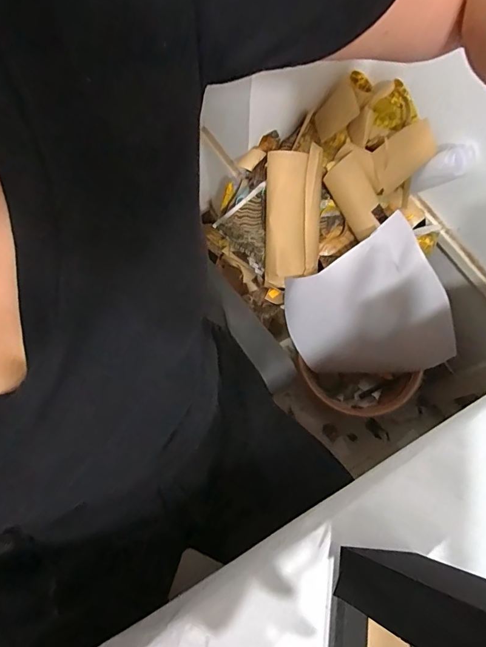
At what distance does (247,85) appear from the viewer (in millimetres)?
635

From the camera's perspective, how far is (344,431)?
1.048 m

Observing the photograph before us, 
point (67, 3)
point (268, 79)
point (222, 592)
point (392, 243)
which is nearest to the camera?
point (67, 3)

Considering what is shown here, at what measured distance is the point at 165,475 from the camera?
0.405 meters

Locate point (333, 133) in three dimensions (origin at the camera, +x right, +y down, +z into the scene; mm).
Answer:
(163, -339, 780)

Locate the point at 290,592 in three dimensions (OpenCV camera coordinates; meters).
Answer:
(0.040, 0.228, 0.321)

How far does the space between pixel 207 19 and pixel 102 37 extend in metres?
0.048

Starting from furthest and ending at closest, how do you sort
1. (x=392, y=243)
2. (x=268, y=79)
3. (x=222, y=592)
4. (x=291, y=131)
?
(x=291, y=131), (x=392, y=243), (x=268, y=79), (x=222, y=592)

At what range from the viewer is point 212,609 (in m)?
0.320

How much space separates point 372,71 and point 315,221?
0.908ft

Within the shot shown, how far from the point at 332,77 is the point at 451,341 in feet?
1.745

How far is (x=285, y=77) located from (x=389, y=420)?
78.8cm

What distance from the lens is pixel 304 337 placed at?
0.763 metres

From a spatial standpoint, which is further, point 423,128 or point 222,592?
point 423,128

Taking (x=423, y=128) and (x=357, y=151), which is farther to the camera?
(x=357, y=151)

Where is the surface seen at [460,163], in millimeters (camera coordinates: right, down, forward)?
(336, -242, 668)

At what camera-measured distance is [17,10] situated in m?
0.184

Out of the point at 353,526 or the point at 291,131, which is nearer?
the point at 353,526

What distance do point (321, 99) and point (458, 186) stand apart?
283mm

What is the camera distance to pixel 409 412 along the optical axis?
1.005 m

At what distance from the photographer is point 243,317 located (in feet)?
1.901

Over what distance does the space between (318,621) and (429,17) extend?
41.3cm

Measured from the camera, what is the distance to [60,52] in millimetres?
198
